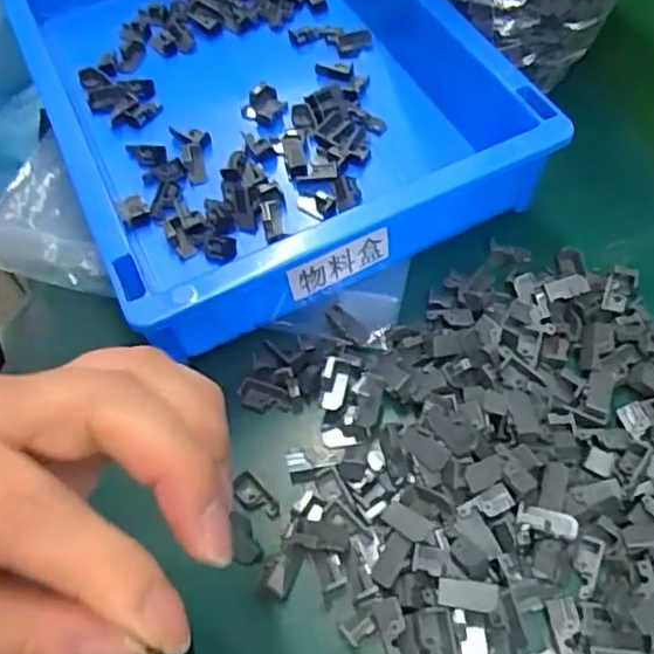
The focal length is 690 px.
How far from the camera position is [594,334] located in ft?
0.984

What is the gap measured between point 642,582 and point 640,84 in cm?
80.2

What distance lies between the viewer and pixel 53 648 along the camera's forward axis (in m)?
0.153

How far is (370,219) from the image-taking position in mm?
281

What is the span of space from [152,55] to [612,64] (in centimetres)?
66.2

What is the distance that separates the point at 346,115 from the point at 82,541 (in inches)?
11.23

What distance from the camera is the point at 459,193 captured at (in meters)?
0.293

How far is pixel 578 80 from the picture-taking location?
0.870 m

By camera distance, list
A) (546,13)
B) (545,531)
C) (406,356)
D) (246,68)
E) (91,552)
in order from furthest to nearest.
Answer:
1. (246,68)
2. (546,13)
3. (406,356)
4. (545,531)
5. (91,552)

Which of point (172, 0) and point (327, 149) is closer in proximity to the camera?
point (327, 149)

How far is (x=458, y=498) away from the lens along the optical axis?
0.277 meters

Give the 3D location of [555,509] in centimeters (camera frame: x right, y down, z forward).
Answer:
(9.0, 7.2, 27.4)

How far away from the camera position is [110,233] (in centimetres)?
28.7

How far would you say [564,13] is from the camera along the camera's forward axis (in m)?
0.352

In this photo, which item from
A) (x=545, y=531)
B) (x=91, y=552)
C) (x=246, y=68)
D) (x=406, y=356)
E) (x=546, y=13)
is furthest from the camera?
(x=246, y=68)

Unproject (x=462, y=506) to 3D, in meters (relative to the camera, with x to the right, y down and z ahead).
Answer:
(0.054, 0.070, 0.276)

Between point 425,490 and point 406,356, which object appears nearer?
point 425,490

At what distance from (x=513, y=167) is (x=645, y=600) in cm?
17.8

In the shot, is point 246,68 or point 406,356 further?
point 246,68

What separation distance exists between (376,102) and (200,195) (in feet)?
0.380

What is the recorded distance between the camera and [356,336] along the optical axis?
0.320m

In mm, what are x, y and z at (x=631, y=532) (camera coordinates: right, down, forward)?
(116, 78, 264)

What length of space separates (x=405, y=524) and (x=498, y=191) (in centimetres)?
15.4
